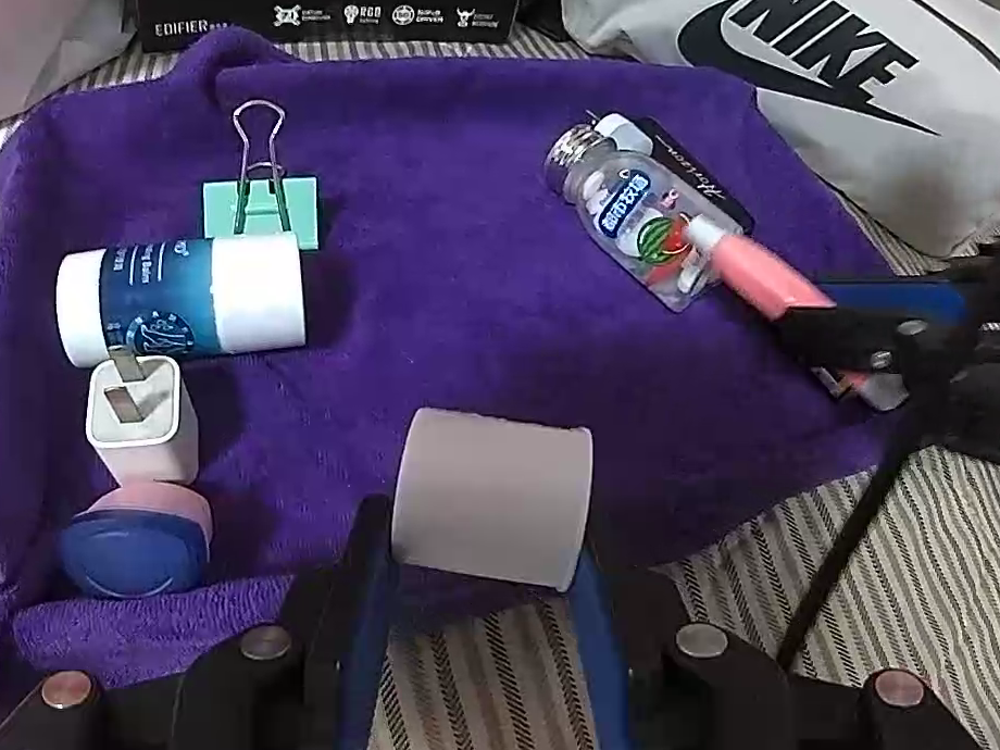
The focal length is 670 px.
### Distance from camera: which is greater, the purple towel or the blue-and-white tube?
the purple towel

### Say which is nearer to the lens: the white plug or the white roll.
the white roll

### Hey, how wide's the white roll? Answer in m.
0.031 m

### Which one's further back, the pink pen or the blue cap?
the pink pen

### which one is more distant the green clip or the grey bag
the grey bag

